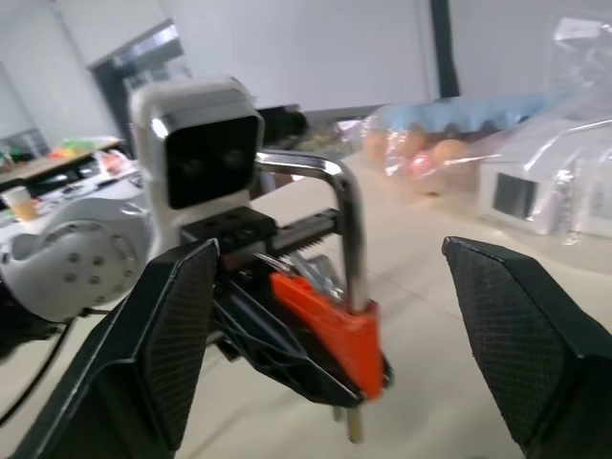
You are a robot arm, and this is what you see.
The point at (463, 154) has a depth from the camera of 44.7 cm.
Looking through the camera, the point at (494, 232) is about 38.9 cm away.
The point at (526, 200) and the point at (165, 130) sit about 35.6 cm from each other.
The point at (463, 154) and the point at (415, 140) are 6.9 cm apart.
